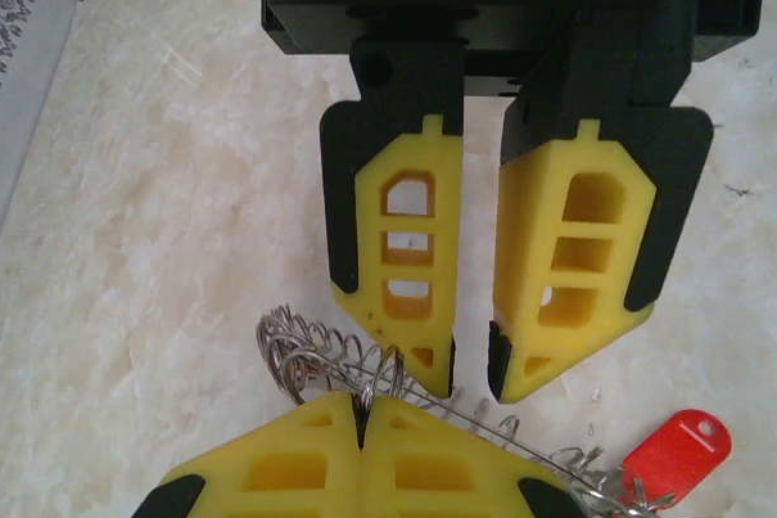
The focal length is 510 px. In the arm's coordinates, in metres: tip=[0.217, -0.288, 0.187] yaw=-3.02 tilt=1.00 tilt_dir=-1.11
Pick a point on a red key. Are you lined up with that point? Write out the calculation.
Red key: pixel (687, 447)
Spot straight below the gripper: (532, 463)
Gap right in the image ≈ 0.064 m
Gap up in the image ≈ 0.004 m
Image right, in the arm's axes = (cos(yaw), sin(yaw)) = (cos(-3.02), sin(-3.02)) = (-0.993, -0.121)
Image up, in the arm's axes = (-sin(yaw), cos(yaw)) = (0.121, -0.993)
Move = gap right × image right + gap up × image up = 0.064 × (-0.993, -0.121) + 0.004 × (0.121, -0.993) = (-0.063, -0.012) m
New position = tip + move = (0.217, -0.288) + (-0.063, -0.012) = (0.154, -0.300) m
Distance to move = √((-0.063)² + (-0.012)²) = 0.064 m
Lined up (within 0.02 m)? 0.064 ≥ 0.02, so no
